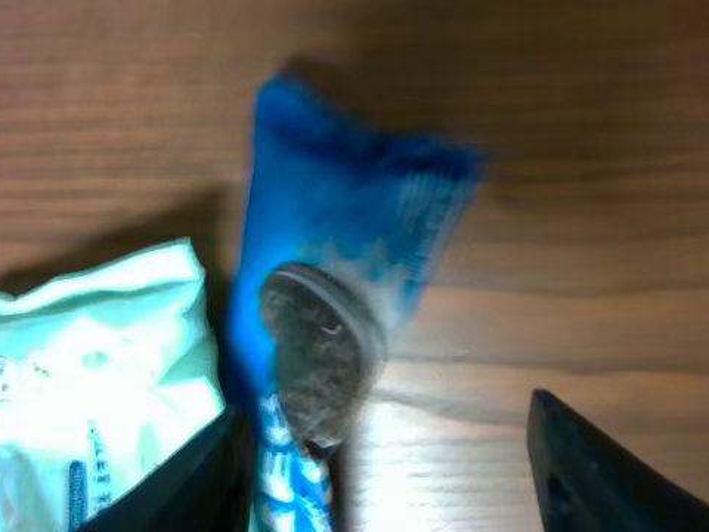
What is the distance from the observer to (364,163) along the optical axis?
4.85 inches

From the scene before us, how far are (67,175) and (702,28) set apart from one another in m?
0.19

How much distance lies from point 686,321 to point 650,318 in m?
0.01

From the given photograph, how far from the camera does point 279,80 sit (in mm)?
139

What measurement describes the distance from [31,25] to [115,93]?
0.096 ft

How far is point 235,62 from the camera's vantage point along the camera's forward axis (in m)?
0.14

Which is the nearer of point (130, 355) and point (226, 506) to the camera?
point (226, 506)

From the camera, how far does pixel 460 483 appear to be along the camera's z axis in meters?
0.16

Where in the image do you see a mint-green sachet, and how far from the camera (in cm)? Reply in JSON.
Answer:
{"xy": [89, 371], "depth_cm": 13.1}

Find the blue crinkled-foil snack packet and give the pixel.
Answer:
(346,209)

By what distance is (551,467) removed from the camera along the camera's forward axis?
7.3 centimetres

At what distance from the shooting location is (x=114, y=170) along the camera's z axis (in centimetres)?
14.8

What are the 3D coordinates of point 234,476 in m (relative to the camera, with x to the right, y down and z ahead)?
(-0.019, 0.034, 0.079)

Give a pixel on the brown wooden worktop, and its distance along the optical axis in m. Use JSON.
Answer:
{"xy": [649, 178], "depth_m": 0.137}

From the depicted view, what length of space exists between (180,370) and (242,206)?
0.167 ft

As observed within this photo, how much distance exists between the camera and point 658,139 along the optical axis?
0.442 ft

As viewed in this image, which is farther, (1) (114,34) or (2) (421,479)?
(2) (421,479)

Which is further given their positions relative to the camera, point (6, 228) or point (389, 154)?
point (6, 228)

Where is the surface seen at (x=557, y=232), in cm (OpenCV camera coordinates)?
(6.2, -1.0, 14.3)

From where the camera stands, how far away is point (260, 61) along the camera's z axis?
0.455 ft
